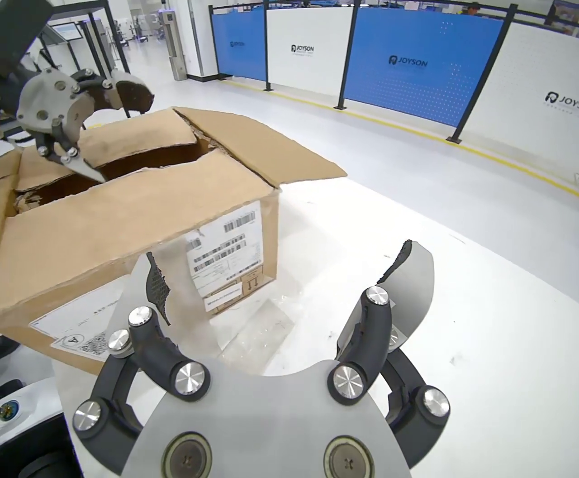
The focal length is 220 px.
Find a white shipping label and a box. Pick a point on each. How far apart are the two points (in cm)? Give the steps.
White shipping label: pixel (226, 248), depth ≈ 21.3 cm
Box: pixel (200, 176), depth ≈ 22.8 cm
Offset across the image ≈ 8.0 cm
Depth offset = 22.8 - 21.3 = 1.5 cm
Total distance = √(offset across the image² + depth offset²) = √(8.0² + 1.5²) = 8.1 cm
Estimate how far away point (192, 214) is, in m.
0.19
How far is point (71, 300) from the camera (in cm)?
15.3
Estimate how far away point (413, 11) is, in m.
1.84
